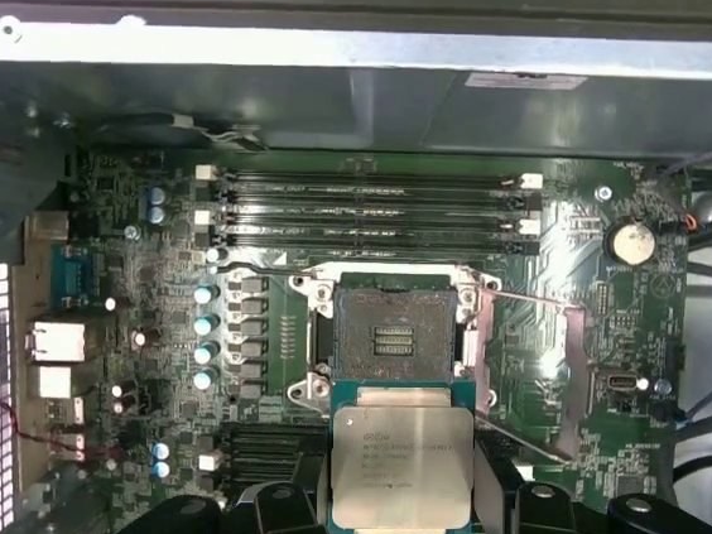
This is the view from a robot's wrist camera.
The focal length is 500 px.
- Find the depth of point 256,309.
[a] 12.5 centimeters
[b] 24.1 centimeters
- [b]
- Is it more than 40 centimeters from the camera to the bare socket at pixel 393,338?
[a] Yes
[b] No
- [b]
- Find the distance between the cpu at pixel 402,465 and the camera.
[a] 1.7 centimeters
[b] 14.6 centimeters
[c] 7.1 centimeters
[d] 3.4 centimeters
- [b]
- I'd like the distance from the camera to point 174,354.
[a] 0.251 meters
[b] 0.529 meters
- [a]
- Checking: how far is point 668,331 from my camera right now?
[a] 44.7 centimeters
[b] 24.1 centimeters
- [b]
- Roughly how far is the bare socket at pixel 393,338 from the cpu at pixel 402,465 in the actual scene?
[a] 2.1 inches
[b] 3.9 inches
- [b]
